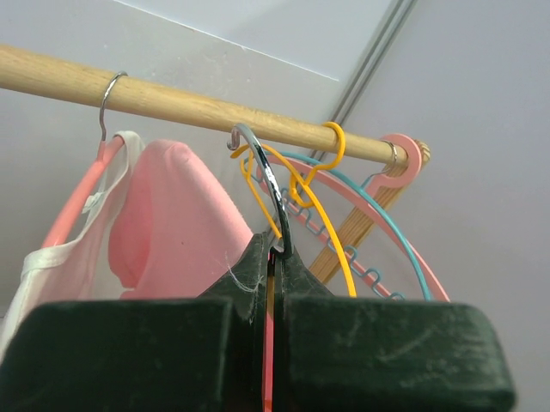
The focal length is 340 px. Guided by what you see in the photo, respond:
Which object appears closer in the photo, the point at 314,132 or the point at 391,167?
the point at 314,132

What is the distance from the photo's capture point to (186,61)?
0.507 meters

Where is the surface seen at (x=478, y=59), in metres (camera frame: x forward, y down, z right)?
(0.586, -0.261, 0.358)

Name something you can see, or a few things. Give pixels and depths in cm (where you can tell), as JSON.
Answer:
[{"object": "hanger", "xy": [273, 193]}, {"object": "wooden rod", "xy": [190, 106], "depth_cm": 28.4}]

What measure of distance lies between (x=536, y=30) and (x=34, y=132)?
2.515ft

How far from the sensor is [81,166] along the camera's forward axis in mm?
519

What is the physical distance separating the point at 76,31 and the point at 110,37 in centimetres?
3.8

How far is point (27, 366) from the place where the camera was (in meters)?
0.030

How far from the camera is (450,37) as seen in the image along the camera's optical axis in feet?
2.019

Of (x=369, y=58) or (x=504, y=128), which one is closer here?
(x=504, y=128)

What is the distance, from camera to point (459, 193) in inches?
24.44

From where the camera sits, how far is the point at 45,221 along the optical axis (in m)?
0.545

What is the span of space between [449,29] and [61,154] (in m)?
0.697

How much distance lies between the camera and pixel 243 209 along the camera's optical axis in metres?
0.836

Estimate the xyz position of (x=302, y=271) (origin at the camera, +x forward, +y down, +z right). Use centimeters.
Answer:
(10.2, 1.9, 0.8)

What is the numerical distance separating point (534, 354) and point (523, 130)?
1.223 ft

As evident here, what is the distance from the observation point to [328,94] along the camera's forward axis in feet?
2.388

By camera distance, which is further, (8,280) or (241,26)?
(8,280)
